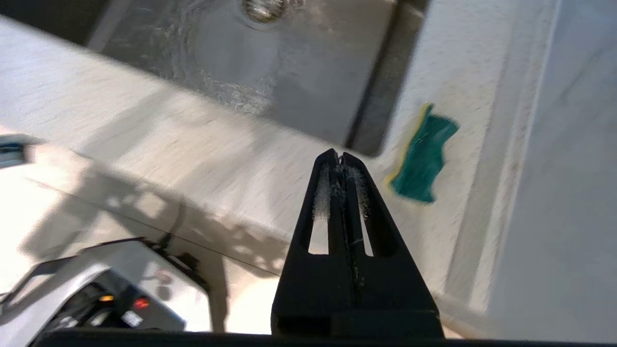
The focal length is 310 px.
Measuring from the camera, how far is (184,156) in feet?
1.010

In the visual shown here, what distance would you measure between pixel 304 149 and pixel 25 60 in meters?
0.296

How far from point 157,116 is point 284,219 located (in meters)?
0.165

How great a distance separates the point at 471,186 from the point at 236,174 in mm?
239

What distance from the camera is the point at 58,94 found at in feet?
1.007

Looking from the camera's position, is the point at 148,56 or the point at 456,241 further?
the point at 148,56

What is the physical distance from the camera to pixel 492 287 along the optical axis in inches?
11.19

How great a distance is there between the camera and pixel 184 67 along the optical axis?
536mm

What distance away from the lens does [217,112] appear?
1.049 ft

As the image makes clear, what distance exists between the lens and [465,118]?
1.105 ft

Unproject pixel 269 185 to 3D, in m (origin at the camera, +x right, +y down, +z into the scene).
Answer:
(-0.041, 0.013, 0.308)

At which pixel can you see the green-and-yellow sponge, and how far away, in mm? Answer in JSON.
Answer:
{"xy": [423, 161], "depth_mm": 314}

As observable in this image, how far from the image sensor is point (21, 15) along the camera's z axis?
1.323 feet

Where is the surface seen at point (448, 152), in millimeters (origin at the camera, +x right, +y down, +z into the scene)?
(145, -22, 326)

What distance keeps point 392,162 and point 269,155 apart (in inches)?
4.96

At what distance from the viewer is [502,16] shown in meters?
0.378

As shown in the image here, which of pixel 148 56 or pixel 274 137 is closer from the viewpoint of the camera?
pixel 274 137
